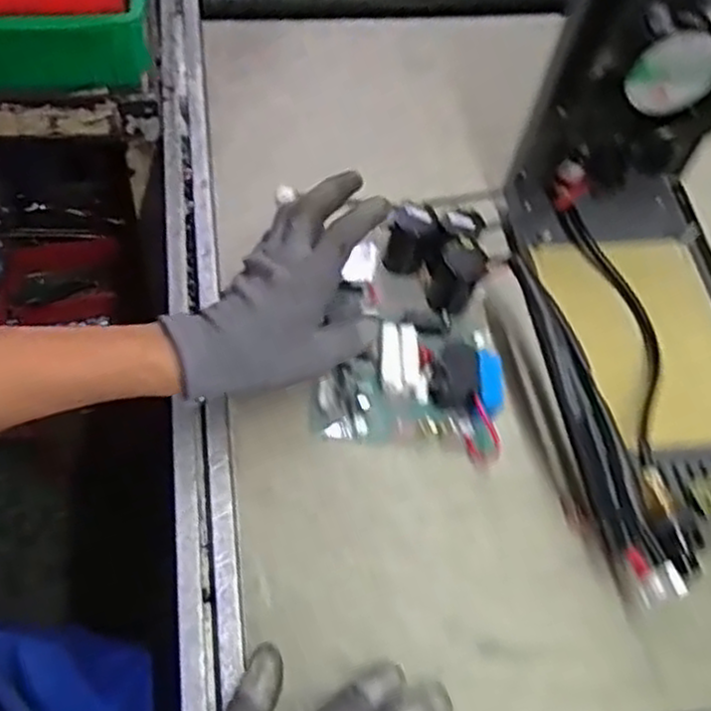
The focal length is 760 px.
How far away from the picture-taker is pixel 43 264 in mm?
967

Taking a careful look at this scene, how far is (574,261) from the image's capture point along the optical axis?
2.109ft

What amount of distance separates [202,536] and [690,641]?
0.319 m

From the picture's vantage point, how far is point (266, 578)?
1.593ft

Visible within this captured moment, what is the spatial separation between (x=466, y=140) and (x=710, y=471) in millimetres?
384

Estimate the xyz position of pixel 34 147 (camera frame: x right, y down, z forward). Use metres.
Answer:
(-0.445, -0.288, 1.032)

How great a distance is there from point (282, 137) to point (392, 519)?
42.4 cm

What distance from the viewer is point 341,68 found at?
2.553 feet

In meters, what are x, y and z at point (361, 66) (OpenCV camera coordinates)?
(0.003, -0.285, 0.778)

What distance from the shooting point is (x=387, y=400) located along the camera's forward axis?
567mm

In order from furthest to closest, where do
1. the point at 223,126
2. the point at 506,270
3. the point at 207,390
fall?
the point at 223,126 → the point at 506,270 → the point at 207,390

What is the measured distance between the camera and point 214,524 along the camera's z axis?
0.501 meters

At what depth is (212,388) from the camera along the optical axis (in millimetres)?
487

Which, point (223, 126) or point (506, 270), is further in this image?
point (223, 126)

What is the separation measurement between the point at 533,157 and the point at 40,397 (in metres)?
0.437

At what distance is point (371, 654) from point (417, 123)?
512mm

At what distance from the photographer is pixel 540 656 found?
18.93 inches

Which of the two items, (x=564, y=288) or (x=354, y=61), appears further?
(x=354, y=61)

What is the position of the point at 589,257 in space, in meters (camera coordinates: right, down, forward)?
(0.185, -0.078, 0.643)

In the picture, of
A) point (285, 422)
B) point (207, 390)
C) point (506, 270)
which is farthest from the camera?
point (506, 270)

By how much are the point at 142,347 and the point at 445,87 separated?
44.3 centimetres

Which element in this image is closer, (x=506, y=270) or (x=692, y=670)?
(x=692, y=670)

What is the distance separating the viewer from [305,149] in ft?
2.530
